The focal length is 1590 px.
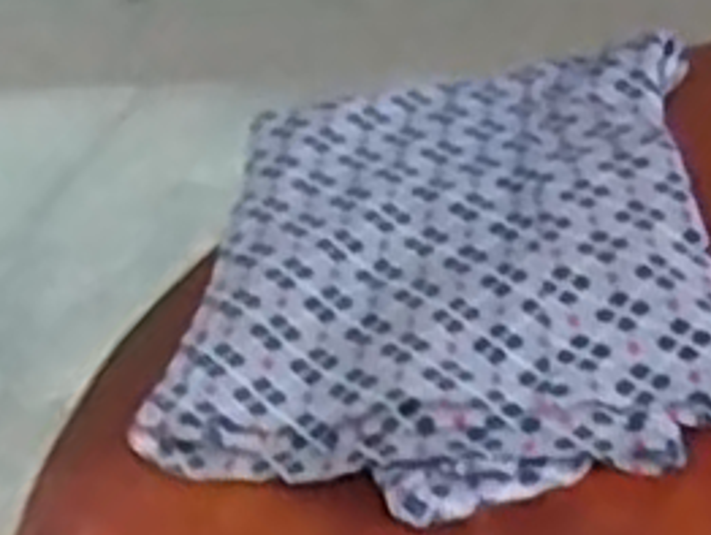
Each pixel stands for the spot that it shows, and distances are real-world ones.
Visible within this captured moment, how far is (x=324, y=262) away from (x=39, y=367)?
1.03 meters

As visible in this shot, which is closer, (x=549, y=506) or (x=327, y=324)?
(x=549, y=506)

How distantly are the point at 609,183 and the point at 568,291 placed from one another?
8.5 centimetres

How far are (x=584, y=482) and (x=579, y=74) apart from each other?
0.33 meters

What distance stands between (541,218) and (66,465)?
26.4 centimetres

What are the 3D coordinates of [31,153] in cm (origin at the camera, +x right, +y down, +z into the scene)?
(-46.1, -16.2, 227.7)

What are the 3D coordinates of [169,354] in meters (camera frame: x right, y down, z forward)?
(-0.091, 0.042, 0.784)

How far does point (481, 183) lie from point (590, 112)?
9.2 cm

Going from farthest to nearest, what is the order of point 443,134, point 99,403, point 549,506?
point 443,134 > point 99,403 > point 549,506

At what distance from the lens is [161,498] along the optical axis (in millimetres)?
725

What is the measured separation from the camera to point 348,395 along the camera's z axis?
738 millimetres

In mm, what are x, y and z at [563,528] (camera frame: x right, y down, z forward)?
(89, 112, 685)

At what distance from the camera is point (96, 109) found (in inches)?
91.45

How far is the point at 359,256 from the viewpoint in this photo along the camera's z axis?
2.679 feet

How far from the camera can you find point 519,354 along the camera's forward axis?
29.07 inches

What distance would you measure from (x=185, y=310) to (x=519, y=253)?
17.2cm

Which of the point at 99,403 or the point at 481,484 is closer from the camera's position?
the point at 481,484

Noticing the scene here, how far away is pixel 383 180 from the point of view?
2.874ft

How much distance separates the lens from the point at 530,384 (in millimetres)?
725

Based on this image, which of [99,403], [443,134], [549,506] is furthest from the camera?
[443,134]

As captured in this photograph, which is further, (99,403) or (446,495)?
(99,403)

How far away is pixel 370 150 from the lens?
0.91 meters

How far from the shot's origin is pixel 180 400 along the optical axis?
0.74m
